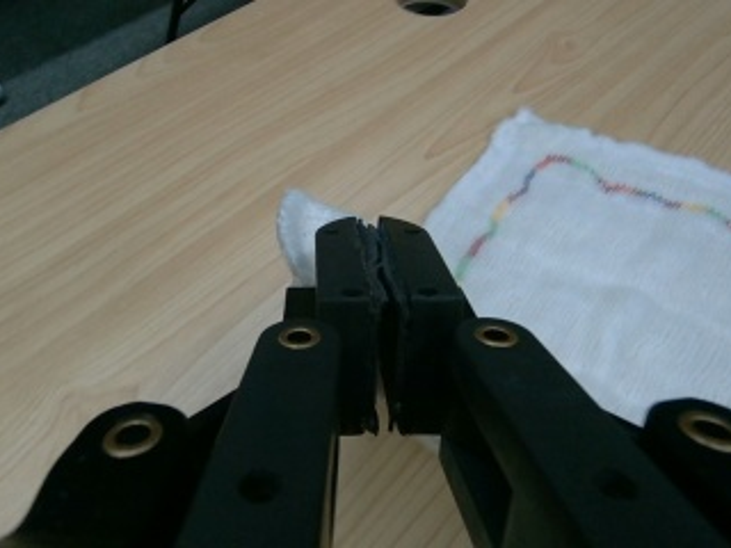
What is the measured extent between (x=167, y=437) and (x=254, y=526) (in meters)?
0.020

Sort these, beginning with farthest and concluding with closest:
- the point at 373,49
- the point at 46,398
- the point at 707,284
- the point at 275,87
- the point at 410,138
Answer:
the point at 373,49 → the point at 275,87 → the point at 410,138 → the point at 707,284 → the point at 46,398

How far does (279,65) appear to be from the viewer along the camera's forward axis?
296 millimetres

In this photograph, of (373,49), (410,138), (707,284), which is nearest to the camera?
(707,284)

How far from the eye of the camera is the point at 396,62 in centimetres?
30.0

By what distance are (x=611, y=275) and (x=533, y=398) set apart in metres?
0.176

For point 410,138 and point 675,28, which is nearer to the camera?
point 410,138

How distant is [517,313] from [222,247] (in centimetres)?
13.0

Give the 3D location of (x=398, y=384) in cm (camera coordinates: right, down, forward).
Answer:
(0.6, 2.0, 8.8)

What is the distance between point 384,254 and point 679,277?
17.4cm

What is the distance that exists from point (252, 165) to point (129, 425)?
20.3 cm

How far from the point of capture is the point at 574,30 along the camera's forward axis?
324 mm

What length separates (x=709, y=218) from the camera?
239mm

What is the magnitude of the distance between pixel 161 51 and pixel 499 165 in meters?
0.219

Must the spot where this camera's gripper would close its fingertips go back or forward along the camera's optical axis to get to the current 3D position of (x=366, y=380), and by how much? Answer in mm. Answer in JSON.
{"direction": "back", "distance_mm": 25}

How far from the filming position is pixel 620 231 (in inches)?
9.15

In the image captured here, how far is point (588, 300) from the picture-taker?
21.2cm

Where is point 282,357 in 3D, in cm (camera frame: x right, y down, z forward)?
(-1.2, 1.2, 7.2)

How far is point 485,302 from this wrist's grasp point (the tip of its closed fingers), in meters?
0.108

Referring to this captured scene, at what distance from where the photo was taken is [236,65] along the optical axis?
0.295m

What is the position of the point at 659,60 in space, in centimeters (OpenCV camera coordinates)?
(17.6, -12.8, 30.8)

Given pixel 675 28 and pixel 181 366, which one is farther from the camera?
pixel 675 28

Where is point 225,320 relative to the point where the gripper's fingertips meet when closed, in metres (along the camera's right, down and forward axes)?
(-0.060, 0.017, 0.088)

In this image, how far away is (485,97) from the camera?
0.284m

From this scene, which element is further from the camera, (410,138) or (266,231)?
(410,138)

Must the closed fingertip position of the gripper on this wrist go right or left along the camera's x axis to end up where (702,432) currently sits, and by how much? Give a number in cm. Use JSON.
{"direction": "right", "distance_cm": 4.0}

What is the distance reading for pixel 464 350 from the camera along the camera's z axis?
7.5 cm
